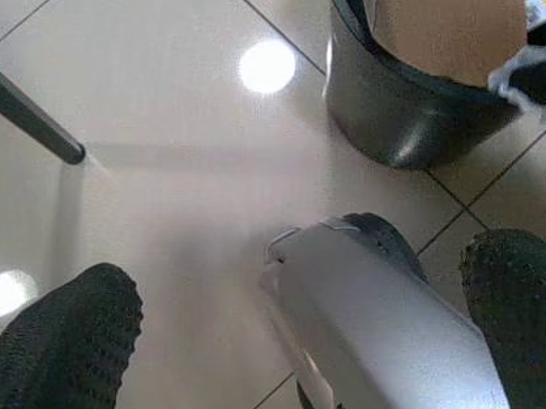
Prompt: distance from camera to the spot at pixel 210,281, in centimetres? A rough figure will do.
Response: ~61 centimetres.

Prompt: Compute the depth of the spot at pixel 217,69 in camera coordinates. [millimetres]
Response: ~677 millimetres.

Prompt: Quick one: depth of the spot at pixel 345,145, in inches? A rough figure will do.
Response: ~26 inches.

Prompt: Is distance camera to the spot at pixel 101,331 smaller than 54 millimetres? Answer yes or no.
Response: No.

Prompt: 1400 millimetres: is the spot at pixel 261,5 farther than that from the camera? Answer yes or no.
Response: No.

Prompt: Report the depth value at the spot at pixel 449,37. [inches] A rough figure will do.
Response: ~17 inches.

